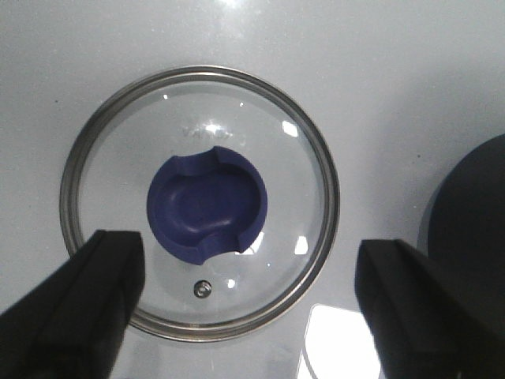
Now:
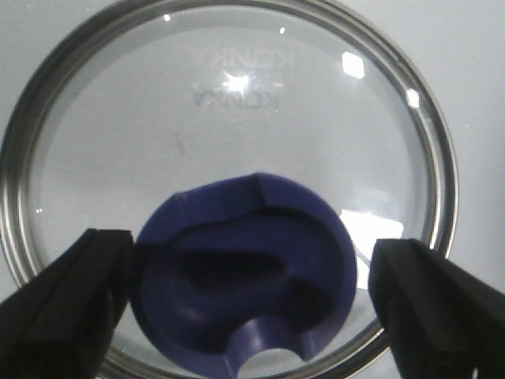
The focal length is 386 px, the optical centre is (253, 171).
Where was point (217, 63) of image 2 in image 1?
[198, 114]
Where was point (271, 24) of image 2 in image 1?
[231, 94]
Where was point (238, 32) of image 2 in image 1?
[211, 97]
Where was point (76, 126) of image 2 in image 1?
[108, 147]
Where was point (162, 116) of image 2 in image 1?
[162, 143]
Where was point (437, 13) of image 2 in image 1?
[326, 92]
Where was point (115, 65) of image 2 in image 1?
[137, 112]
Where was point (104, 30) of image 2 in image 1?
[133, 93]
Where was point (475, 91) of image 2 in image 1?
[353, 136]
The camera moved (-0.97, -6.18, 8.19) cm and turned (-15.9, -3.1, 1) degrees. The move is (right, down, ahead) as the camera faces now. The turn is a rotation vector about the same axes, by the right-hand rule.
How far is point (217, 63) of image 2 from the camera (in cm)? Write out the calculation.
Match in image 1: (198, 114)
Lens distortion: small
With the camera's turn undone = (198, 114) rotated by (15.9, 3.1, -1) degrees = (214, -2)
Disparity in y = -2 − 63 = -65 px
Pixels from centre = -2 − 171 = -173 px
Depth = (focal length × move down − pixels from centre × move ahead) ÷ disparity = (386 × (-6.18) − (-173) × 8.19) ÷ (-65) = (-2385.48 − (-1416.87)) ÷ (-65) = -968.61 ÷ (-65) = 14.9 cm
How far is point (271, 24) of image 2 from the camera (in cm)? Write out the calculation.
Match in image 1: (231, 94)
Lens distortion: small
With the camera's turn undone = (231, 94) rotated by (15.9, 3.1, -1) degrees = (248, -27)
Disparity in y = -27 − 24 = -51 px
Pixels from centre = -27 − 171 = -198 px
Depth = (focal length × move down − pixels from centre × move ahead) ÷ disparity = (386 × (-6.18) − (-198) × 8.19) ÷ (-51) = (-2385.48 − (-1621.62)) ÷ (-51) = -763.86 ÷ (-51) = 15.0 cm
